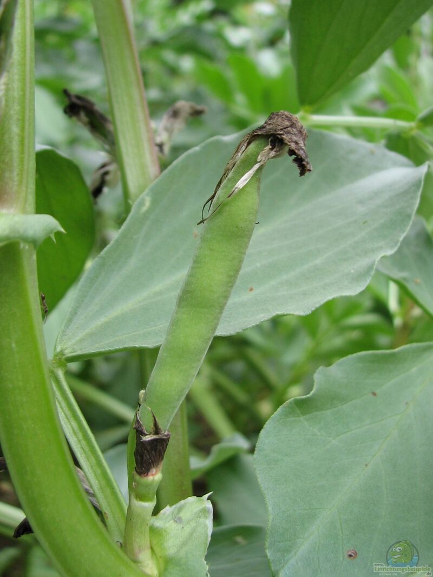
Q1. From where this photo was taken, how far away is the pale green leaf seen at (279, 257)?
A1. 9 inches

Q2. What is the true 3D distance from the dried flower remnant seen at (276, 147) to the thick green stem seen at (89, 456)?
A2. 3 inches

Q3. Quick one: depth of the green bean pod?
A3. 7 inches

